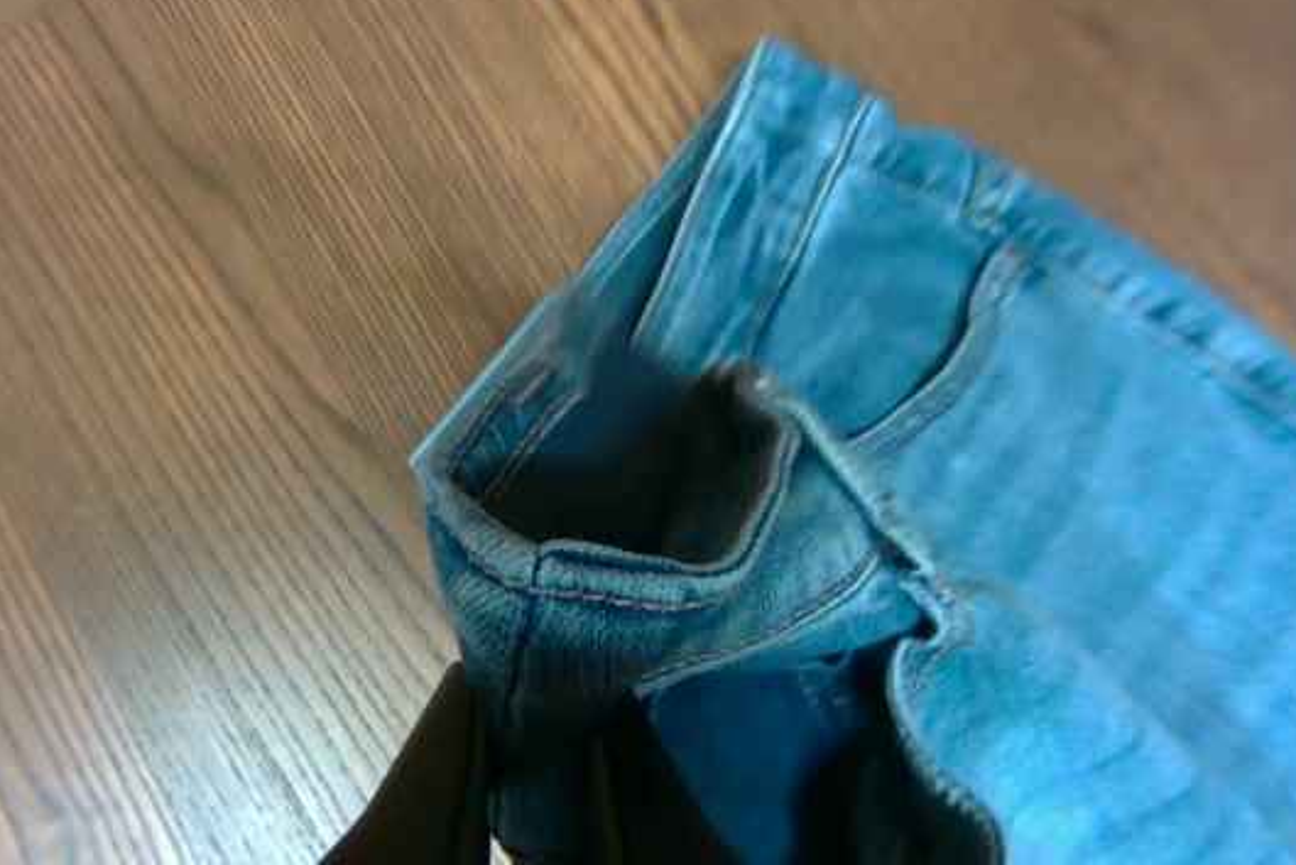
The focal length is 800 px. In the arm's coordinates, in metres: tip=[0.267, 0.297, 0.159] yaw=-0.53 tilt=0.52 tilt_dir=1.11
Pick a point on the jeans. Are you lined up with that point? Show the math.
Jeans: pixel (873, 471)
Where the gripper would land: (562, 562)
Error right in the picture ≈ 0.098 m
Error up in the picture ≈ 0.031 m
Picture right, in the arm's axes = (cos(yaw), sin(yaw)) = (cos(-0.53), sin(-0.53)) = (0.863, -0.506)
Picture up, in the arm's axes = (-sin(yaw), cos(yaw)) = (0.506, 0.863)
Move = error right × picture right + error up × picture up = 0.098 × (0.863, -0.506) + 0.031 × (0.506, 0.863) = (0.100, -0.023) m
Goal = tip + move = (0.267, 0.297) + (0.100, -0.023) = (0.367, 0.274) m
Distance to move = √(0.100² + (-0.023)²) = 0.103 m
Lined up (within 0.02 m)? 0.103 ≥ 0.02, so no
